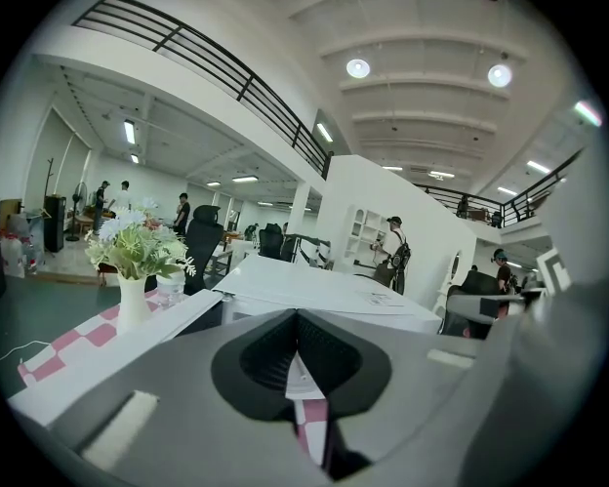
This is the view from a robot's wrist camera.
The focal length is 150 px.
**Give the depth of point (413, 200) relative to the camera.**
Point (413, 200) sits about 3.05 meters away.

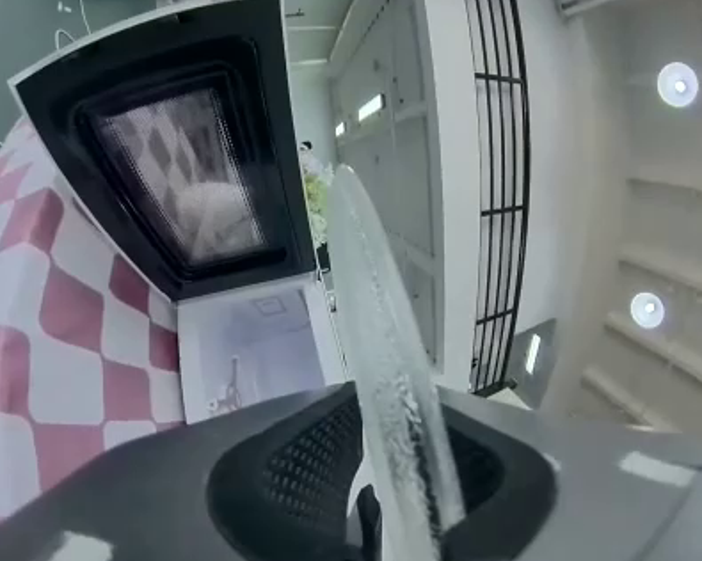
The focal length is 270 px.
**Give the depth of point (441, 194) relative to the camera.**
Point (441, 194) sits about 2.54 meters away.

